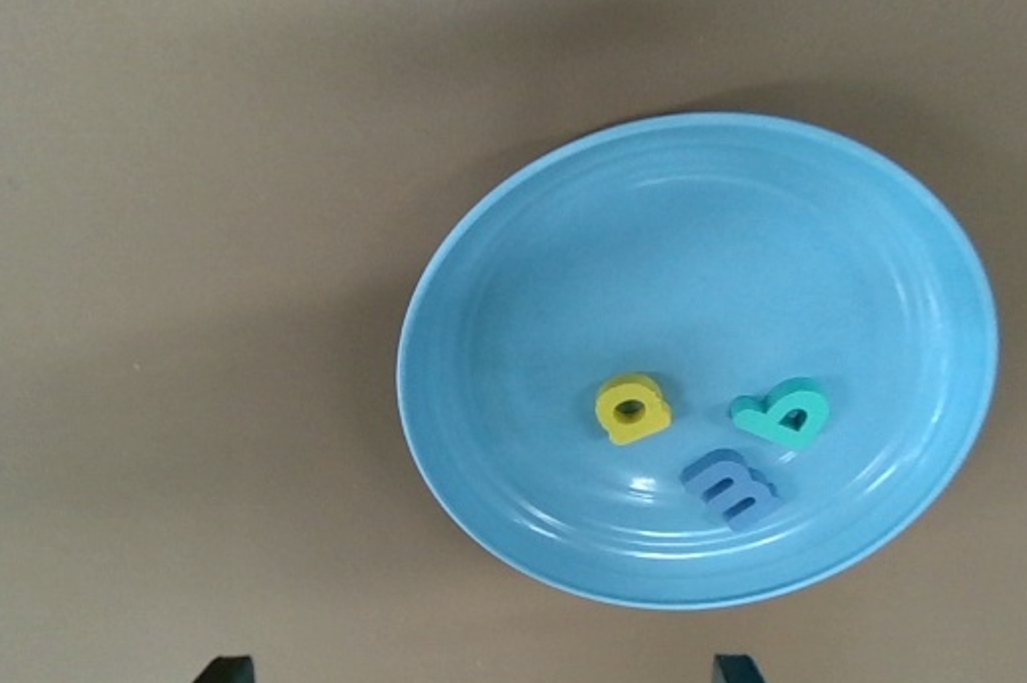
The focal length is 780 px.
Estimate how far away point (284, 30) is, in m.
0.227
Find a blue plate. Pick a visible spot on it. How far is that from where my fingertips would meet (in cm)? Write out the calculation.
Where the fingertips would meet: pixel (487, 672), depth ≈ 16.4 cm
Blue plate: pixel (726, 256), depth ≈ 25.3 cm
Forward = object depth − fingertip depth = 25.3 − 16.4 = 8.9 cm
Right of the fingertips ≈ 7.3 cm
Down from the fingertips ≈ -10.3 cm
Distance = √(forward² + right² + down²) = √(8.9² + 7.3² + (-10.3)²) = 15.4 cm
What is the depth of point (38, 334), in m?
0.288
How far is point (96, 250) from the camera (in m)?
0.268
